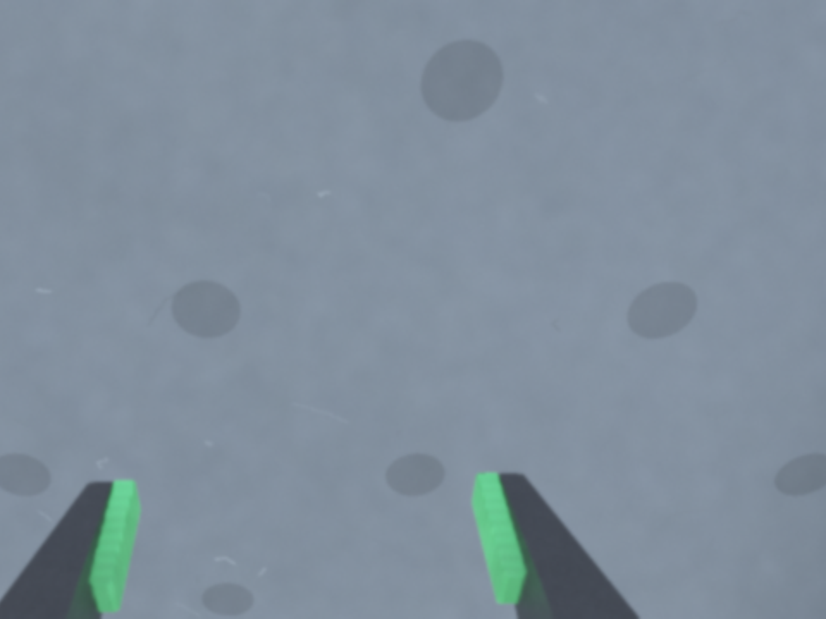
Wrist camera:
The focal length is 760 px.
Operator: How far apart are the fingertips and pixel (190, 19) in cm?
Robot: 5.7 centimeters
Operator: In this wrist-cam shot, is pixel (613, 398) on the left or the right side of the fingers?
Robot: right
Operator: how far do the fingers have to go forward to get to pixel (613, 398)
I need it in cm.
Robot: 3.0 centimeters
